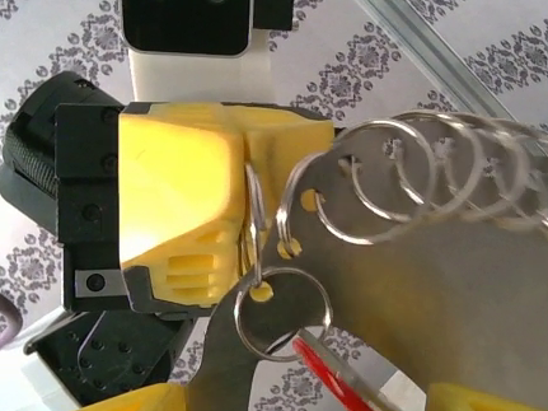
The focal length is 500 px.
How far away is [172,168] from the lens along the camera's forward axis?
3.95 inches

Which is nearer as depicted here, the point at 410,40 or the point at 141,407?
the point at 141,407

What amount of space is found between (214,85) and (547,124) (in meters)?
0.615

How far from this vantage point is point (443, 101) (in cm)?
73.1

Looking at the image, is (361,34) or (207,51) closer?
(207,51)

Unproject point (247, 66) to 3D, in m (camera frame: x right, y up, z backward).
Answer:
(-0.009, 0.048, -0.177)

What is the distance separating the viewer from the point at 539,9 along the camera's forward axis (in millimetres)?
501

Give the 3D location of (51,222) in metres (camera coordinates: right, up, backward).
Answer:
(-0.108, -0.008, -0.248)

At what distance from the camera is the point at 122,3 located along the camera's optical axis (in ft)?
0.529

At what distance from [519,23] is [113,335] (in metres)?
0.528

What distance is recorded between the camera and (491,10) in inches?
22.10

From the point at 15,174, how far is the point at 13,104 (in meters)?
0.506

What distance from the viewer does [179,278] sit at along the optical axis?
0.388 feet

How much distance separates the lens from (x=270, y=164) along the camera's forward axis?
9.5 cm

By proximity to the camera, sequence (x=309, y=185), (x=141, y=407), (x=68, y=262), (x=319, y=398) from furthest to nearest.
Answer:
(x=319, y=398)
(x=68, y=262)
(x=309, y=185)
(x=141, y=407)

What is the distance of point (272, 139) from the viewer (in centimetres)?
9.6

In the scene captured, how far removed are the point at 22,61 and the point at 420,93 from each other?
1.795 ft

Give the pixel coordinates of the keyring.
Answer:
(254, 204)
